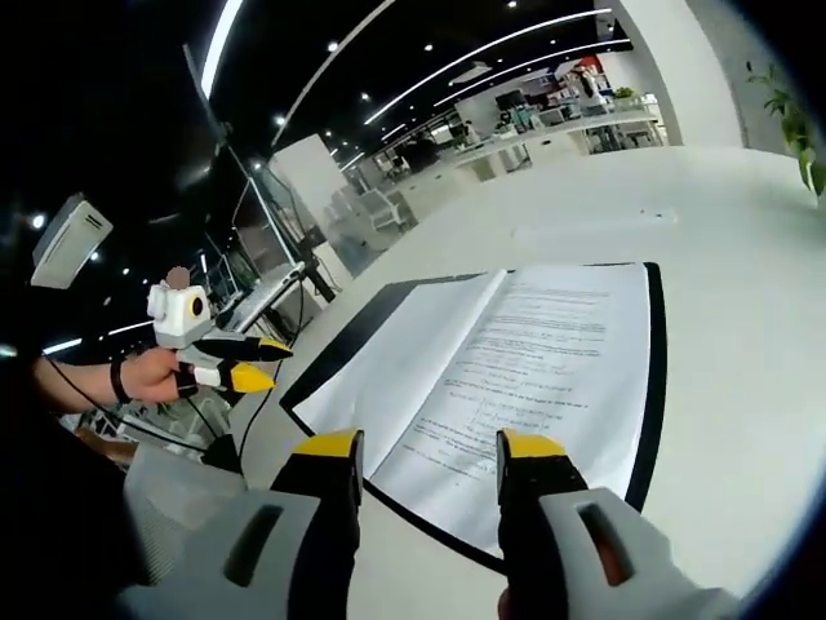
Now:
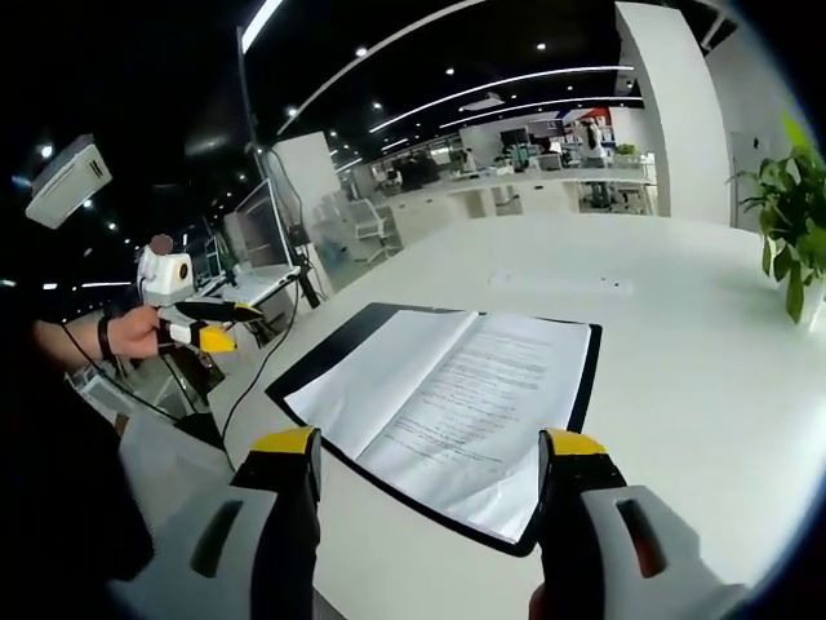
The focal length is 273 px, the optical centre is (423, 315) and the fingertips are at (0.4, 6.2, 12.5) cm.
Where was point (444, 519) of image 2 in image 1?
[488, 558]
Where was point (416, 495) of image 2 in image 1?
[448, 525]
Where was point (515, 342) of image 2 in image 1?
[558, 298]
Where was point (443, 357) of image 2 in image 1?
[470, 330]
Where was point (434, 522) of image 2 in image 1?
[474, 562]
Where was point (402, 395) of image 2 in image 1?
[423, 389]
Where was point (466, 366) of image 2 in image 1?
[500, 338]
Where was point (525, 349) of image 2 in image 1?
[573, 304]
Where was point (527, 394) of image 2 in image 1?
[586, 365]
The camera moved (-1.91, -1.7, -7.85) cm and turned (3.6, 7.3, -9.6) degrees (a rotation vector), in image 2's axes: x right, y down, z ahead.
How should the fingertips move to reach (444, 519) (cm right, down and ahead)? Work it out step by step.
Same point in image 1: (488, 558)
Lens distortion: too large to triangulate
Depth ≈ 18.6 cm
Right of the camera ≈ 1.8 cm
Down from the camera ≈ 17.6 cm
From the fingertips = (right, down, depth) - fingertips = (1.8, 17.6, 18.6) - (0.4, 6.2, 12.5) = (1.4, 11.4, 6.1) cm
Between the fingers? no
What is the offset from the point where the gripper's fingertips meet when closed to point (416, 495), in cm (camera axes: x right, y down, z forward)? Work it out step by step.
Same point in image 1: (448, 525)
Lens distortion: too large to triangulate
Depth ≈ 20.8 cm
Right of the camera ≈ -0.6 cm
Down from the camera ≈ 16.2 cm
From the fingertips = (right, down, depth) - fingertips = (-0.6, 16.2, 20.8) - (0.4, 6.2, 12.5) = (-1.0, 10.0, 8.3) cm
Between the fingers? no
